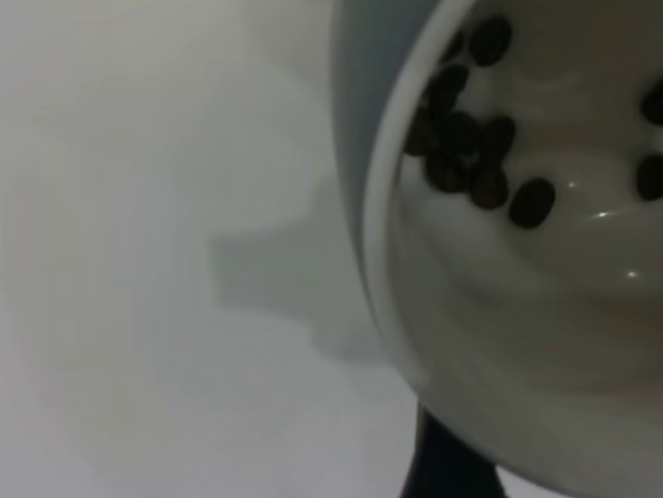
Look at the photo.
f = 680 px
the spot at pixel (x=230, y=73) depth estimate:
6.7 in
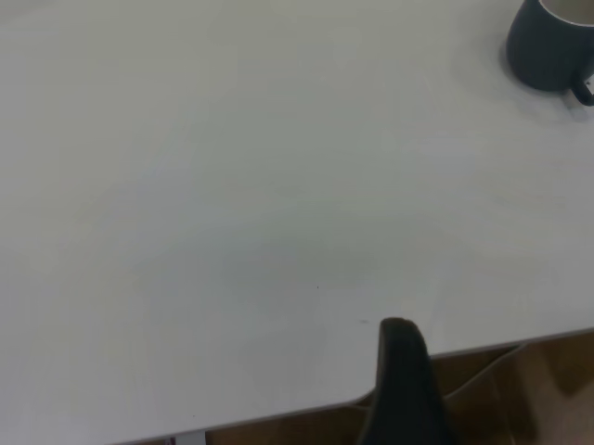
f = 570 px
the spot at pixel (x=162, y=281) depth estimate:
19.2 in
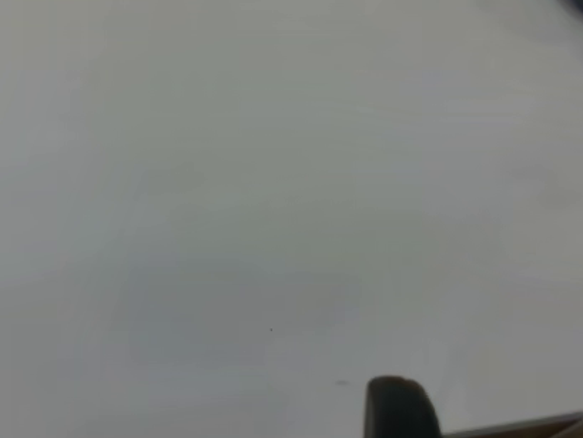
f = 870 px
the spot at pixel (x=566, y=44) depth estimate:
22.8 in
